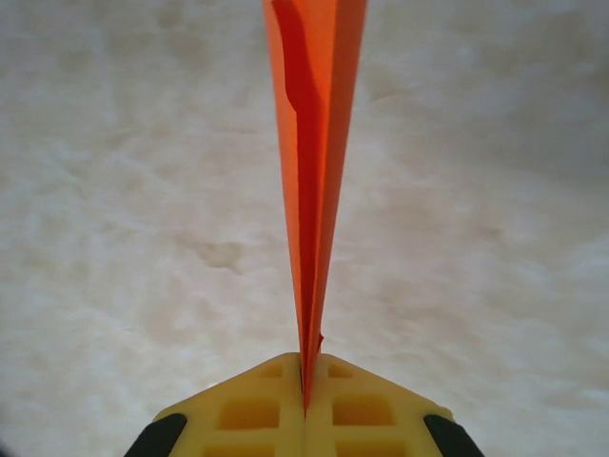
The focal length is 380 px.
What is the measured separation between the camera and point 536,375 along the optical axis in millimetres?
243

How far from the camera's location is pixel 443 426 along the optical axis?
0.060m

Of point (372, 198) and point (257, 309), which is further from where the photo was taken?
point (257, 309)

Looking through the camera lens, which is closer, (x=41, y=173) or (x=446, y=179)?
(x=446, y=179)

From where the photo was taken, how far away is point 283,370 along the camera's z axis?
0.267 ft

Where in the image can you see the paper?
(314, 143)

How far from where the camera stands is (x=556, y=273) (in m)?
0.247

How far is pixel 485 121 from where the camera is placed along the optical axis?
27.6cm

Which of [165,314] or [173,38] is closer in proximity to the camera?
[165,314]

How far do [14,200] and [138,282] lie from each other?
0.740 feet

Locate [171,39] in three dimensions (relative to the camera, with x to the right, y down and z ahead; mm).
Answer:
(-143, -208, 399)

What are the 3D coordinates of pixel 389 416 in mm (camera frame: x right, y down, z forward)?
(15, 33, 67)

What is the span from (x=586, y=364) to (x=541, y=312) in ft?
0.126

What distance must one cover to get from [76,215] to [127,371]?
0.181m

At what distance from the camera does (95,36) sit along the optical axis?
443 millimetres

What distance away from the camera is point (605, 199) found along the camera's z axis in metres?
0.243

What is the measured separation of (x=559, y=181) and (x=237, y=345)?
276 millimetres

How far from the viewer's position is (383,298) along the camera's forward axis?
28.4 centimetres
